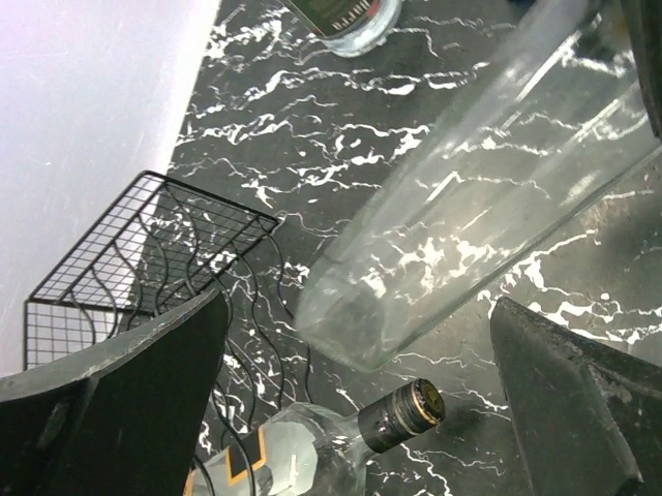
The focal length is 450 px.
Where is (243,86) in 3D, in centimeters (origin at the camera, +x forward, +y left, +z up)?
(57.1, 10.8, 20.3)

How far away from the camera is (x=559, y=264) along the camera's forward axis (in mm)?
286

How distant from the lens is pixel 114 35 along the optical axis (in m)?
0.596

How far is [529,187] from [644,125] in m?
0.038

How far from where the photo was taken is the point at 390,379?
34.2 cm

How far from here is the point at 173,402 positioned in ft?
0.372

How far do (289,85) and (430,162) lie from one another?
0.388 metres

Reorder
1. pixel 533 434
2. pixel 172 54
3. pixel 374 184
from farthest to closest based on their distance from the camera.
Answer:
pixel 172 54, pixel 374 184, pixel 533 434

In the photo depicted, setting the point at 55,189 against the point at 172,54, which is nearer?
the point at 55,189

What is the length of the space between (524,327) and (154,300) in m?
0.534

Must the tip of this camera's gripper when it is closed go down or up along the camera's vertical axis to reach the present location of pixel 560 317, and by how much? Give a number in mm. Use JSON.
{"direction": "down", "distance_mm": 26}

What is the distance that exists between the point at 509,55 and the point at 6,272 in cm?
59.8

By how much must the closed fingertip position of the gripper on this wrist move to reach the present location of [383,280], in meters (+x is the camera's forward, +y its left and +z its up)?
(0.040, -0.014, 0.005)

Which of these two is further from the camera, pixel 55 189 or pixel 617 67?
pixel 55 189

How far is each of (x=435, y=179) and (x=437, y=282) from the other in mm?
42

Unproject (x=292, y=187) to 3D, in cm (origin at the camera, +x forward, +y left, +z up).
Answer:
(46.8, 3.9, 6.2)

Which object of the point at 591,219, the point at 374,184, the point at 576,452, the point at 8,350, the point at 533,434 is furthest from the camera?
the point at 8,350

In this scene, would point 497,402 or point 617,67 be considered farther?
point 497,402

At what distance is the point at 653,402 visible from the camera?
0.210ft

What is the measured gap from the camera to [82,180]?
590mm

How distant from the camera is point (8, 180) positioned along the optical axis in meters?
0.536

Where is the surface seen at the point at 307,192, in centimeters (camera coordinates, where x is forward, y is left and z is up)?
(45.0, 2.2, 5.5)

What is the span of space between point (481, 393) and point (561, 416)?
21.8 cm

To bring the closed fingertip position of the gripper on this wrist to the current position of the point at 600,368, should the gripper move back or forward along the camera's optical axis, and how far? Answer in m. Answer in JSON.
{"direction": "back", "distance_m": 0.066}

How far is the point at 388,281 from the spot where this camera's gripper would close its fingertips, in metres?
0.043

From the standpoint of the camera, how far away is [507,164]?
0.487 ft

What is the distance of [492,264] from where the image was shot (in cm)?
16.8
